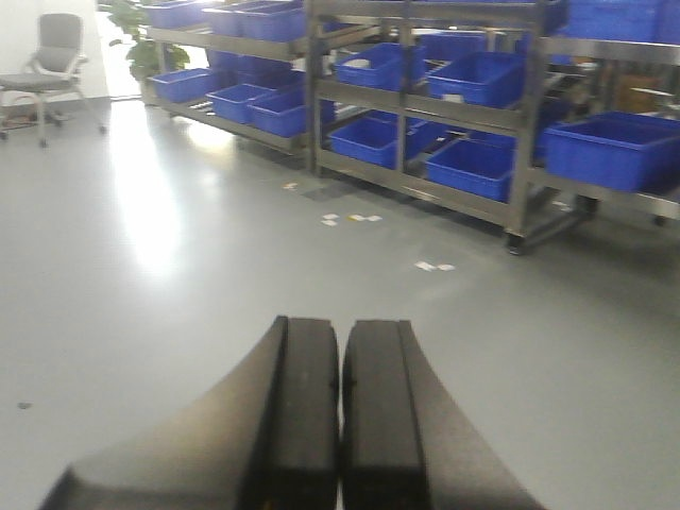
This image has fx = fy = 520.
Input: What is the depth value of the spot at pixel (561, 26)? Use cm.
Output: 196.4
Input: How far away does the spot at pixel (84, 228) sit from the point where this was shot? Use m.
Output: 2.451
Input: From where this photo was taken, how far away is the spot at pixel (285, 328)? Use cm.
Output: 10.6
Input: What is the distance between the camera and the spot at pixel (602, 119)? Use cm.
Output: 221.7
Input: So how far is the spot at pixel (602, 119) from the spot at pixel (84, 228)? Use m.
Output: 2.344
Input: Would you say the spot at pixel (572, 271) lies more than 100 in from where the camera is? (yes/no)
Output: no
